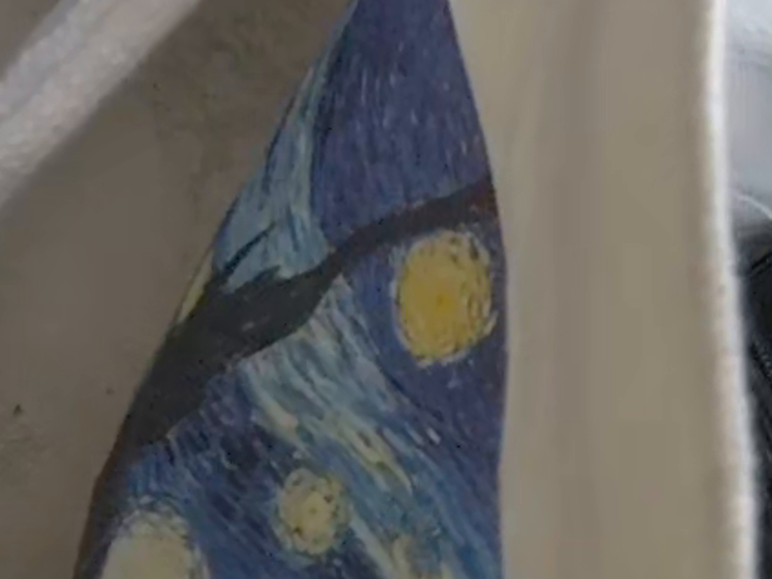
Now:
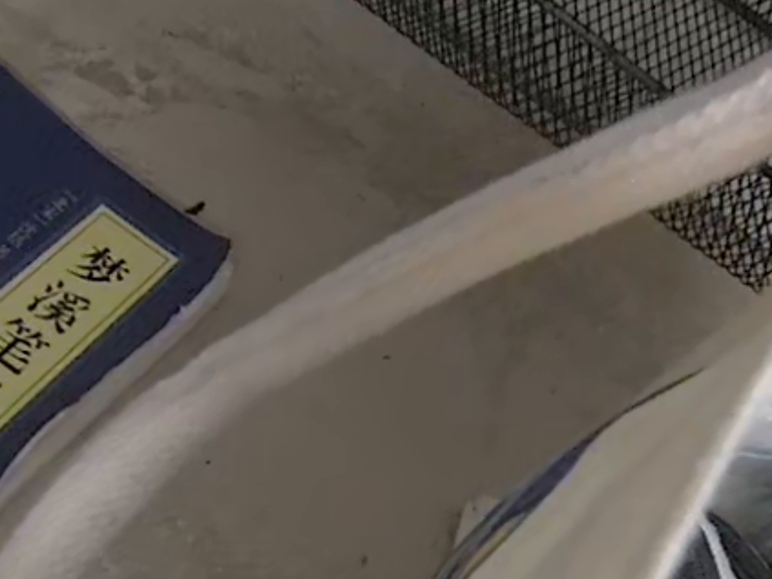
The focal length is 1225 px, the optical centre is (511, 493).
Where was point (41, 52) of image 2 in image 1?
out of view
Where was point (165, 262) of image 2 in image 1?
out of view
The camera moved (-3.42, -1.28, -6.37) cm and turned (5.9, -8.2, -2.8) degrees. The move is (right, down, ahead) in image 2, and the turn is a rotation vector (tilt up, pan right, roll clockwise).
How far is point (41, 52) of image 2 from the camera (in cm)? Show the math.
Match in image 1: out of view, so can't triangulate
Depth: about 42.6 cm
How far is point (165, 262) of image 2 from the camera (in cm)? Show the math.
Match in image 1: out of view, so can't triangulate
Depth: about 39.7 cm
